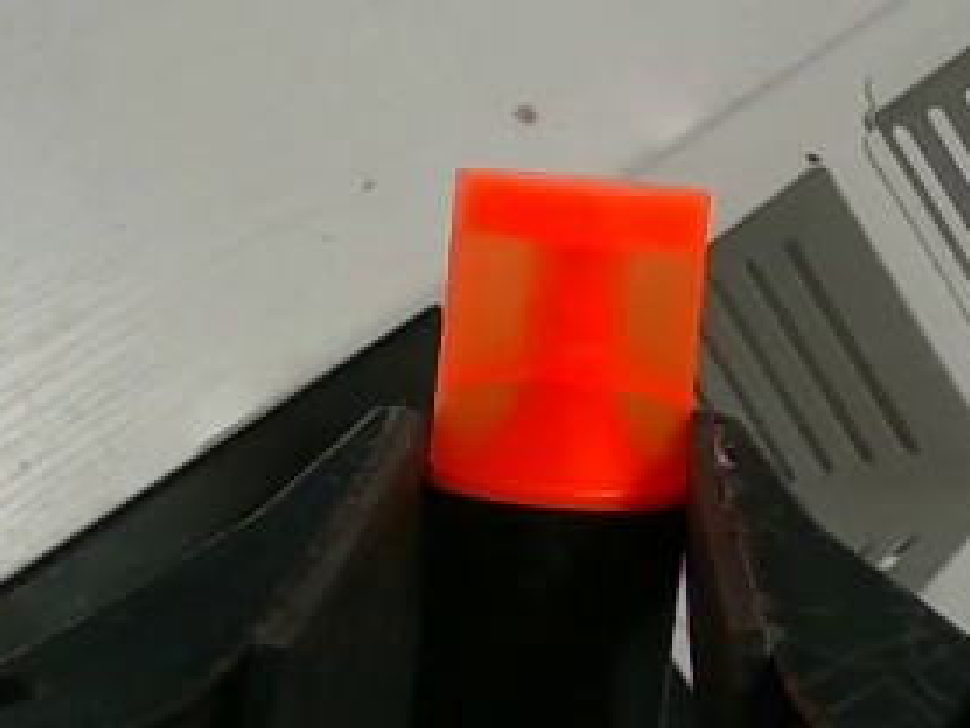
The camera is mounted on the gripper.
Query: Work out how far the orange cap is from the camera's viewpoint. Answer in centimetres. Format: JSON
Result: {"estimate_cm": 13.4}
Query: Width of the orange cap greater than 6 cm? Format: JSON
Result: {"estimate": false}
